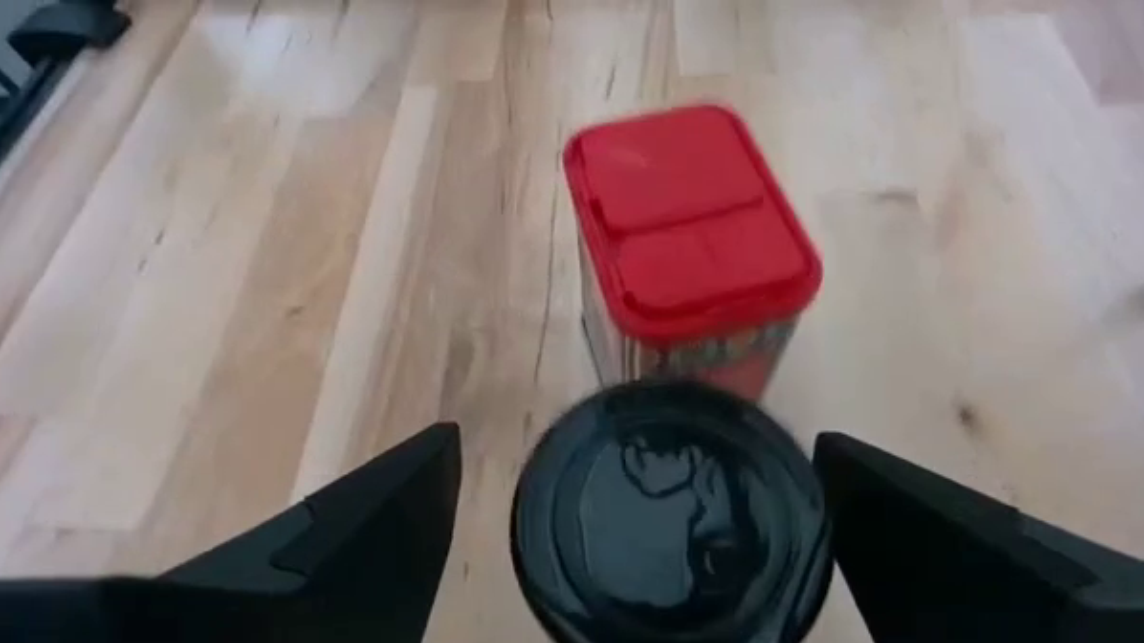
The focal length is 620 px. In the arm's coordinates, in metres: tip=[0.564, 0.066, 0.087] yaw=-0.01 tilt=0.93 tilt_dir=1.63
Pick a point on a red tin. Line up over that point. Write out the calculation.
Red tin: pixel (691, 242)
Going straight down, the gripper lands at: (641, 454)
Error right in the picture ≈ 0.013 m
Error up in the picture ≈ 0.050 m
Picture right, in the arm's axes = (cos(yaw), sin(yaw)) = (cos(-0.01), sin(-0.01)) = (1.000, -0.010)
Picture up, in the arm's axes = (-sin(yaw), cos(yaw)) = (0.010, 1.000)
Move = error right × picture right + error up × picture up = 0.013 × (1.000, -0.010) + 0.050 × (0.010, 1.000) = (0.013, 0.050) m
Target = tip + move = (0.564, 0.066) + (0.013, 0.050) = (0.577, 0.116) m
Length of the move = √(0.013² + 0.050²) = 0.052 m
Lined up already (within 0.02 m)? 0.052 ≥ 0.02, so no
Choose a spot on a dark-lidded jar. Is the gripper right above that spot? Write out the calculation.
Dark-lidded jar: pixel (666, 527)
Going straight down, the gripper lands at: (641, 454)
Error right in the picture ≈ 0.002 m
Error up in the picture ≈ -0.019 m
Picture right, in the arm's axes = (cos(yaw), sin(yaw)) = (cos(-0.01), sin(-0.01)) = (1.000, -0.010)
Picture up, in the arm's axes = (-sin(yaw), cos(yaw)) = (0.010, 1.000)
Move = error right × picture right + error up × picture up = 0.002 × (1.000, -0.010) + (-0.019) × (0.010, 1.000) = (0.002, -0.019) m
Target = tip + move = (0.564, 0.066) + (0.002, -0.019) = (0.566, 0.047) m
Length of the move = √(0.002² + (-0.019)²) = 0.019 m
Lined up (within 0.02 m)? 0.019 < 0.02, so yes
